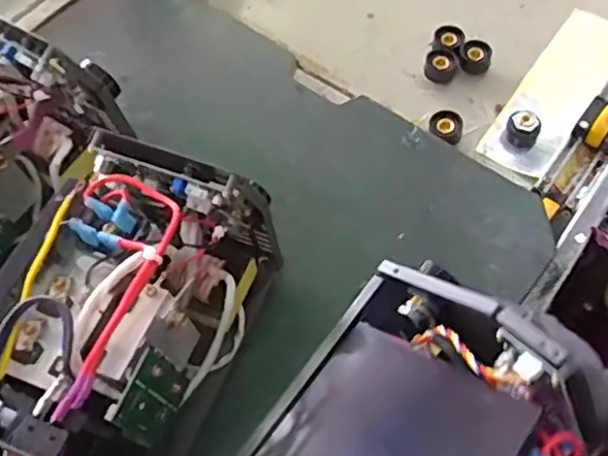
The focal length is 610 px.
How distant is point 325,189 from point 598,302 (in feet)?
1.265

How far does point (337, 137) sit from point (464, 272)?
181 millimetres

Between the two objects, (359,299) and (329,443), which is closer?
(329,443)

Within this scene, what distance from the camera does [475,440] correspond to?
1.025 feet

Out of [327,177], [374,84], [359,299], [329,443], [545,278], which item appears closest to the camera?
[329,443]

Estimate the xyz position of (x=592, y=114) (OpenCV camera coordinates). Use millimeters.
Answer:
(320, -127, 648)

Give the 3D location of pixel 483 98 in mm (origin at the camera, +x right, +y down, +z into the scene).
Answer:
(220, -157, 725)

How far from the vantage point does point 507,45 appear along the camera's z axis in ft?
2.425

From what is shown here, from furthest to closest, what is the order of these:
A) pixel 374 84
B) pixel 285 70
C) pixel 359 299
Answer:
pixel 374 84
pixel 285 70
pixel 359 299

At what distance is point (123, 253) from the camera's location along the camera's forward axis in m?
0.397

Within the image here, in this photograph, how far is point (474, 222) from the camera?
0.547 meters

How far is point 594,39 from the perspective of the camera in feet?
2.395

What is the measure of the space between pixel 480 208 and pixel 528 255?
0.061m

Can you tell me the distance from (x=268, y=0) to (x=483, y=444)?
68.0 cm

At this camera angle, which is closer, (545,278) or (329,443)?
(329,443)

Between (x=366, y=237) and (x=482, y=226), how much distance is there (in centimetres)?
10.7

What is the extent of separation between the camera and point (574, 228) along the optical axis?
54.5 cm

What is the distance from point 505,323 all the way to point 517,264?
0.202 m

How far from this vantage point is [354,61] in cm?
77.4

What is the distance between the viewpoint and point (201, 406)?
1.566ft

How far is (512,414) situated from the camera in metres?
0.307

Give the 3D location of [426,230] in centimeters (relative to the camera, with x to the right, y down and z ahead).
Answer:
(11.5, 0.3, 55.3)
